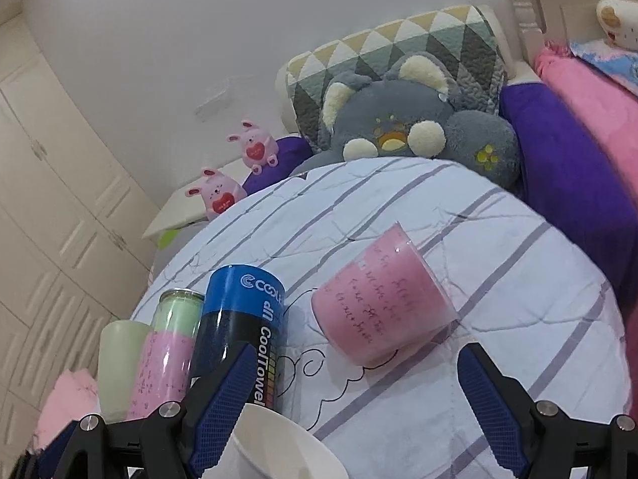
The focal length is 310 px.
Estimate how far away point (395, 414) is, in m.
0.162
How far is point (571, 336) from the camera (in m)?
0.144
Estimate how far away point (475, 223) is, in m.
0.228
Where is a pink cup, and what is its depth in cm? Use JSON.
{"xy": [382, 299], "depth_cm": 16.0}
